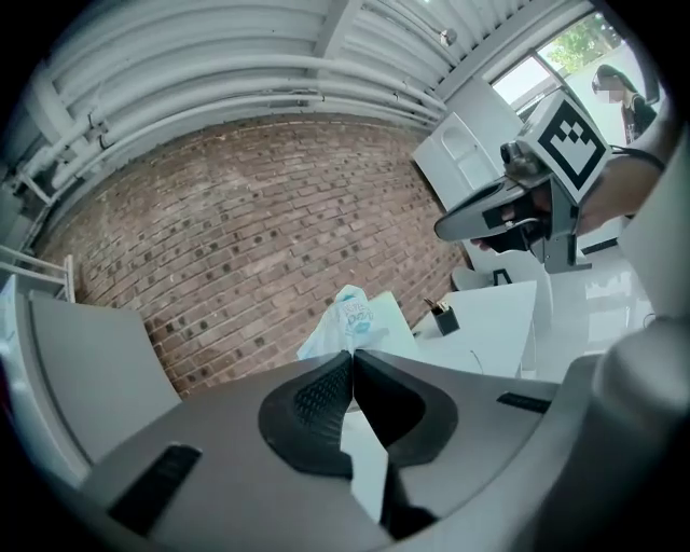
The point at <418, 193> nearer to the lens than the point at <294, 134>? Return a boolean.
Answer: False
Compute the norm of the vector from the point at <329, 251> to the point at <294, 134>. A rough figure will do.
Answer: Approximately 90 centimetres
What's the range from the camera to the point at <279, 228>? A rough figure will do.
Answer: Approximately 75 centimetres
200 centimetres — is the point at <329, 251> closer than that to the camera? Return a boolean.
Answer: True
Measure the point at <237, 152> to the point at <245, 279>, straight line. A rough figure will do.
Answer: Approximately 77 centimetres
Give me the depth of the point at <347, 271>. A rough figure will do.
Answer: Approximately 85 centimetres
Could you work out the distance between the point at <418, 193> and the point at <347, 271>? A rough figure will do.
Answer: Approximately 102 centimetres
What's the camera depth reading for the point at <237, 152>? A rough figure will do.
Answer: Approximately 72 centimetres
